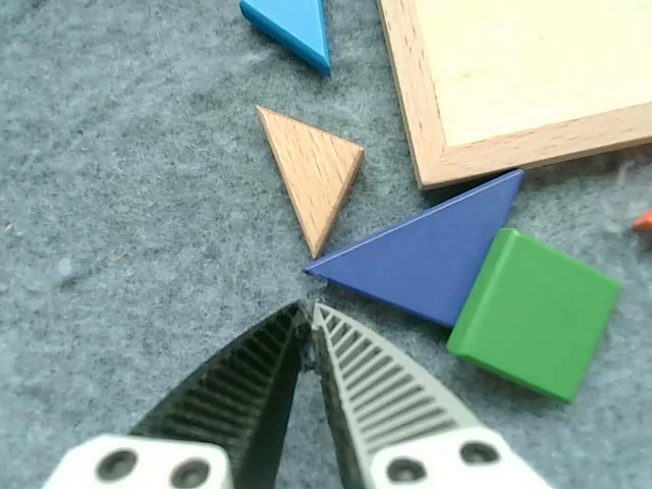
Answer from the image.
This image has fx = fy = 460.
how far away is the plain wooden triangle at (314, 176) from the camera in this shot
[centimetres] I'd estimate 13.2 cm.
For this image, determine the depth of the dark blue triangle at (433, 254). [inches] 5.0 in from the camera.
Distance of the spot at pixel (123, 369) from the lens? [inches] 5.5 in, roughly.
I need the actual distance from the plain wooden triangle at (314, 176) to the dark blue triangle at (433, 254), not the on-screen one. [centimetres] They're about 4.0 cm apart.
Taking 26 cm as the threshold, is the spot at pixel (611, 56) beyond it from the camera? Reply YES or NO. NO
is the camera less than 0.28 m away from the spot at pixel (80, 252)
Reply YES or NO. YES
